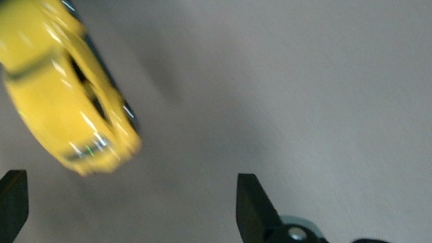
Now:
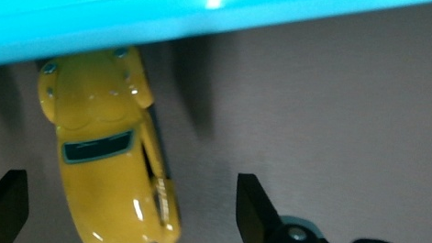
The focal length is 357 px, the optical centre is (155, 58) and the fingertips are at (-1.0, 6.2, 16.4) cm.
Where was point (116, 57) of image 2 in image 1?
out of view
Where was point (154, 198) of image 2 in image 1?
[93, 102]
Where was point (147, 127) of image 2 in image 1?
[75, 43]
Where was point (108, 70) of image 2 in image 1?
[29, 6]
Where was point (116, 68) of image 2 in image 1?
[34, 2]
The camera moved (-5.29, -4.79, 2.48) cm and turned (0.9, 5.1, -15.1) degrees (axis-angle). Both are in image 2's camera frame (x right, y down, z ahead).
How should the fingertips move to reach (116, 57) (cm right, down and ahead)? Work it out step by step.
Match in image 1: out of view, so can't triangulate
Estimated depth ≈ 15.3 cm
Right of the camera = (x - centre x) · depth / focal length = (116 - 155) · 15.3 / 357 = -1.7 cm
Down from the camera = (y - centre y) · depth / focal length = (57 - 58) · 15.3 / 357 = 0.0 cm
Offset = (right, down, depth) - fingertips = (-1.7, 0.0, 15.3) - (-1.0, 6.2, 16.4) = (-0.7, -6.2, -1.1) cm
Between the fingers? no
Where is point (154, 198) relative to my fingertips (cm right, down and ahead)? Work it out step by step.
Match in image 1: (93, 102)
Lens distortion: small
With the camera's turn undone = (93, 102) rotated by (-0.9, -5.1, 15.1) degrees = (50, 86)
Shift in y = 86 - 198 = -112 px
Pixels from centre = 86 - 58 = 28 px
Depth = (focal length · move down - pixels from centre · move ahead) / shift = (357 · (-4.79) - 28 · 2.48) / (-112) = (-1710.03 - 69.44) / (-112) = -1779.47 / (-112) = 15.9 cm
Right of the camera = (x - centre x) · depth / focal length = (154 - 155) · 15.9 / 357 = 0.0 cm
Down from the camera = (y - centre y) · depth / focal length = (198 - 58) · 15.9 / 357 = 6.2 cm
Offset = (right, down, depth) - fingertips = (0.0, 6.2, 15.9) - (-1.0, 6.2, 16.4) = (1.0, 0.0, -0.5) cm
Between the fingers? yes
